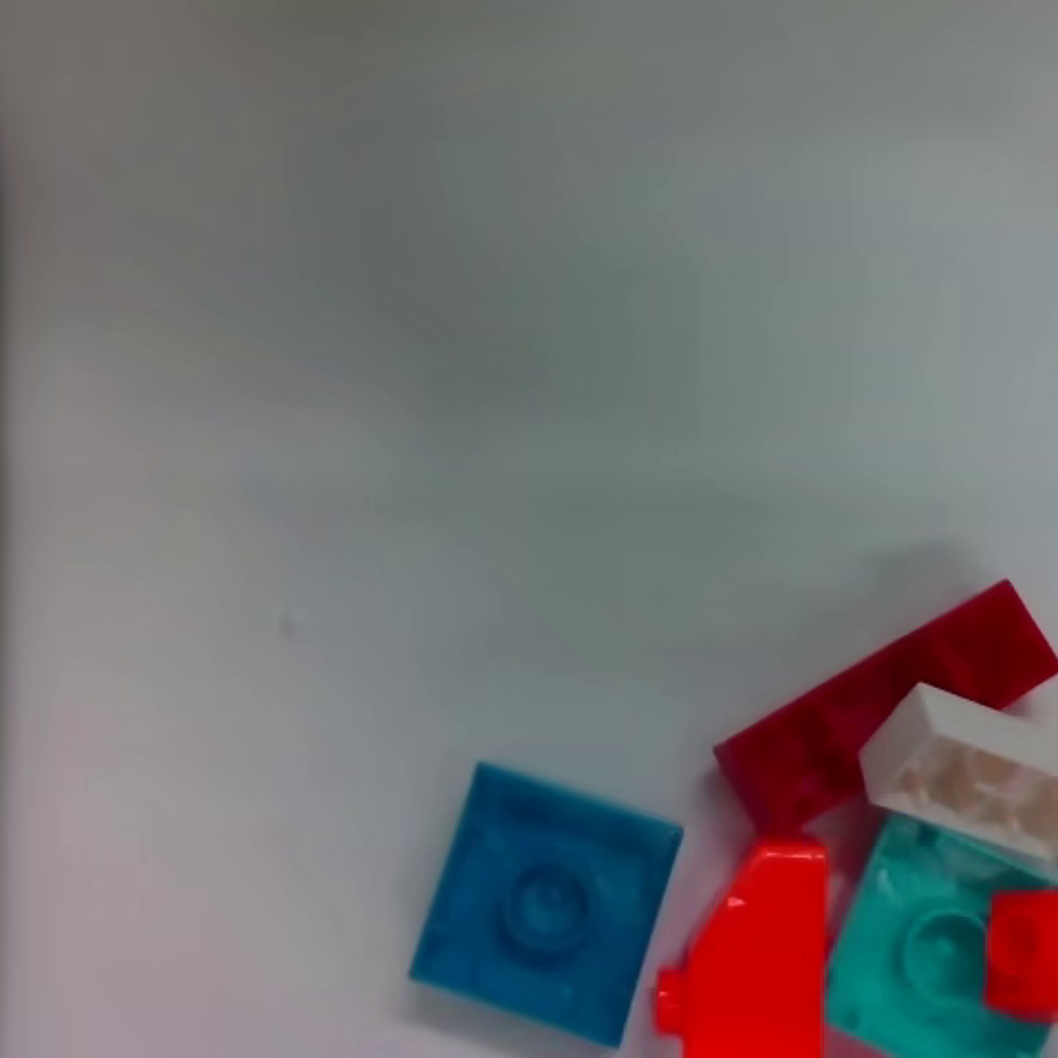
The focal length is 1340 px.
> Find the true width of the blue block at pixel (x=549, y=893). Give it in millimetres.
31 millimeters
